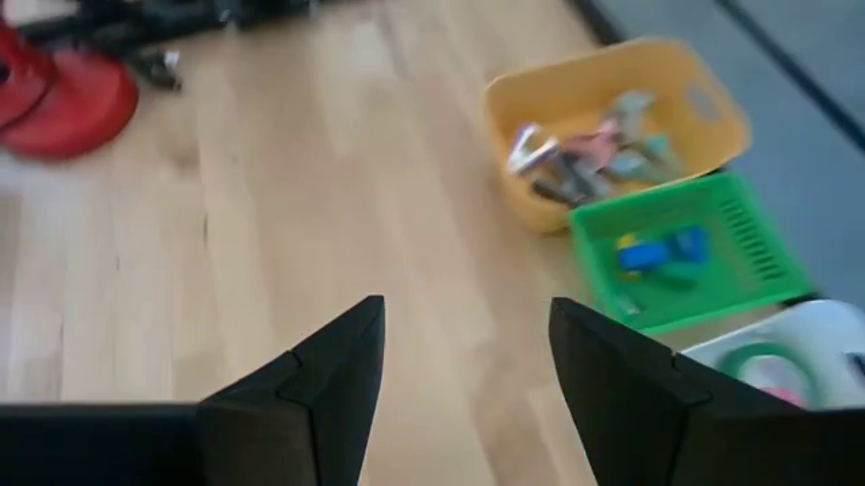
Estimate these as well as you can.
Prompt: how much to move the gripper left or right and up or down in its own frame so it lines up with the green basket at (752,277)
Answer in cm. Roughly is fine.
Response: 26 centimetres to the right; 10 centimetres down.

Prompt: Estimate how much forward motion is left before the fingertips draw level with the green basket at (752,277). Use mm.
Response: Around 240 millimetres.

